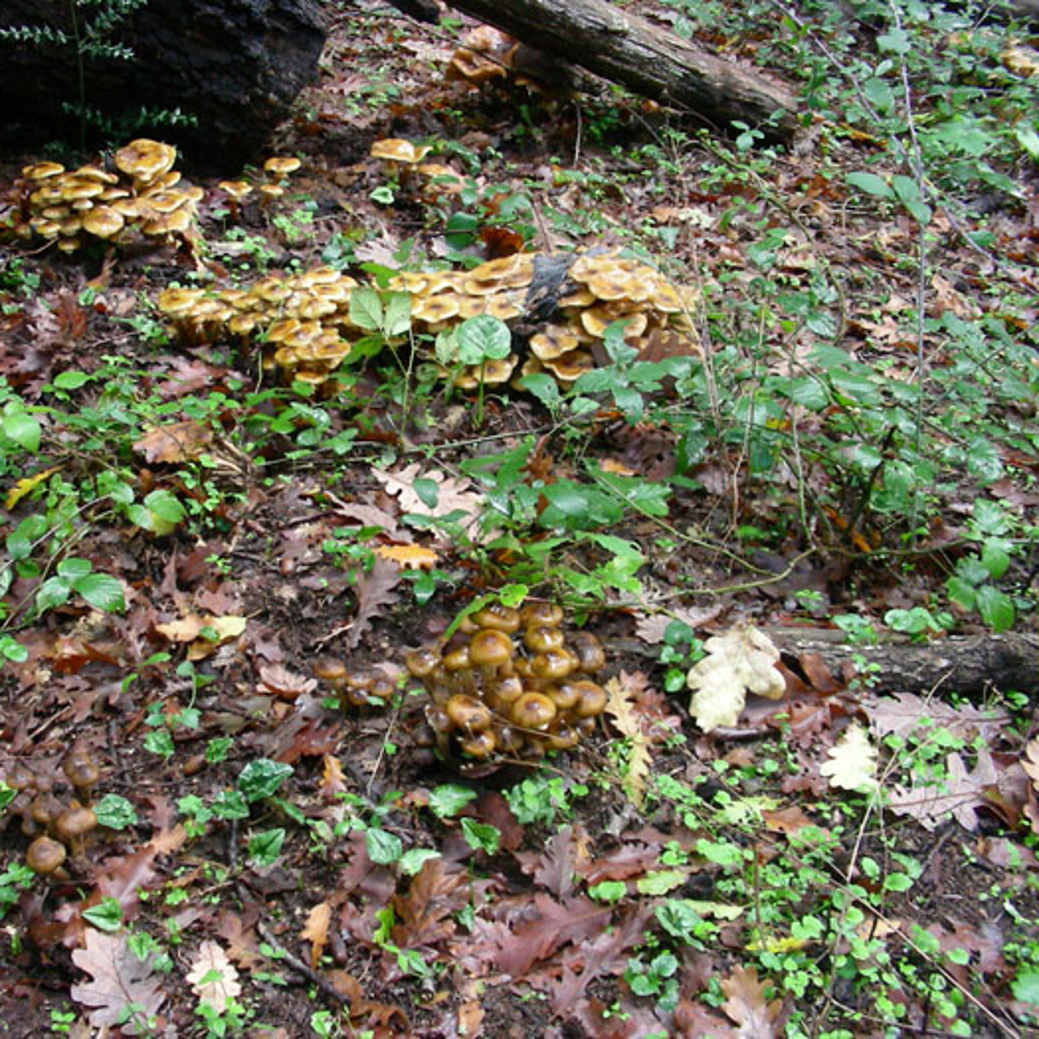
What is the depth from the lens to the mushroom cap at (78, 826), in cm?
126.5
